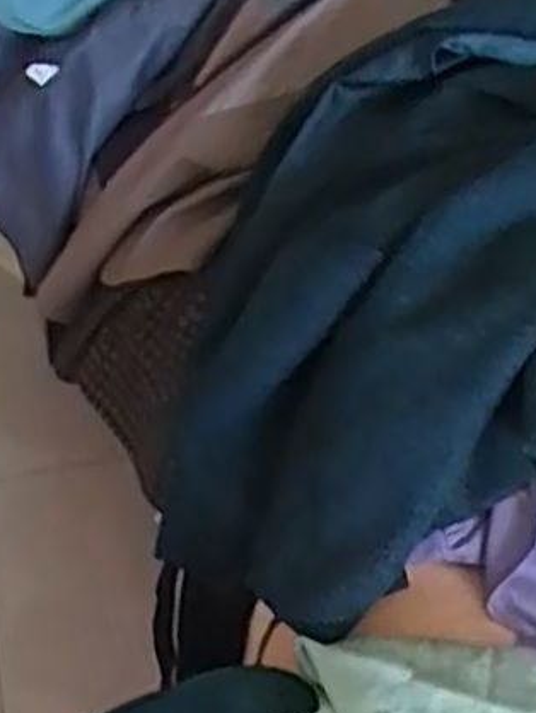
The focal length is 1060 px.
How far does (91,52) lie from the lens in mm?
1032

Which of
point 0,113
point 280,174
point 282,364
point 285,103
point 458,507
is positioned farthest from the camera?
point 0,113

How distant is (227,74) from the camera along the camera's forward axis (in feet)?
3.082

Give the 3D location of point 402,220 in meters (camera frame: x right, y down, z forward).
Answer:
(0.086, -0.087, 0.677)

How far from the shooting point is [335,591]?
2.211ft

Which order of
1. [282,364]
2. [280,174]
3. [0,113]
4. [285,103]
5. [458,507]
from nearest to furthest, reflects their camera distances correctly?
1. [458,507]
2. [282,364]
3. [280,174]
4. [285,103]
5. [0,113]

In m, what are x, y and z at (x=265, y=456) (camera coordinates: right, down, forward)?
(-0.001, 0.067, 0.729)

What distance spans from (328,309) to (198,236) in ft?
0.766

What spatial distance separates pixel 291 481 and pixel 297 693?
155 mm

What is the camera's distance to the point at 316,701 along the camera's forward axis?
58.5 centimetres

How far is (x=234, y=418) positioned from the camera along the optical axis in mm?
772

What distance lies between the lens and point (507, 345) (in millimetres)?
609

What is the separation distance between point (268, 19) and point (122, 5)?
182 millimetres

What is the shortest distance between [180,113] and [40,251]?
243mm

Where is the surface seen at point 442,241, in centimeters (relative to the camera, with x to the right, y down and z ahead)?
(10.9, -7.2, 65.7)

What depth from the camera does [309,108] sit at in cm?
80.0

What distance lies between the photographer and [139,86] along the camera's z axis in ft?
3.439

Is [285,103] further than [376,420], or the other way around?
[285,103]

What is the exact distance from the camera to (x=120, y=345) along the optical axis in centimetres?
96.7

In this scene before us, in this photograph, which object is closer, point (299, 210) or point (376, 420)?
point (376, 420)

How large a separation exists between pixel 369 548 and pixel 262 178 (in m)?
0.320

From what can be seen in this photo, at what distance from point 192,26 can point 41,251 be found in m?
0.280

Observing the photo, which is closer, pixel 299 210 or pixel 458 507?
pixel 458 507
